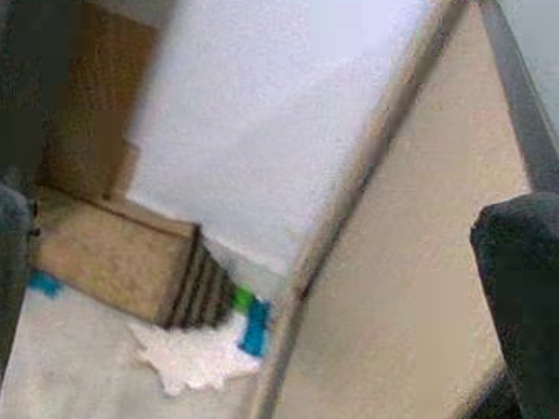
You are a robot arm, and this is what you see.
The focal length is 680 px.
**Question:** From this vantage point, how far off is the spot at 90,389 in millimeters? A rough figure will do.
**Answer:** 965 mm

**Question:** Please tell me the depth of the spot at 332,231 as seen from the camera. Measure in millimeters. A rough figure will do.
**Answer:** 1136 mm

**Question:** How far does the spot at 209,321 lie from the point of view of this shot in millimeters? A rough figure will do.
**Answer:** 1138 mm

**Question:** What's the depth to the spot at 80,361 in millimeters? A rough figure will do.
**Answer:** 994 mm

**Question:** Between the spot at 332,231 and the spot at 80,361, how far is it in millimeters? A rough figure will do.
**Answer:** 452 mm

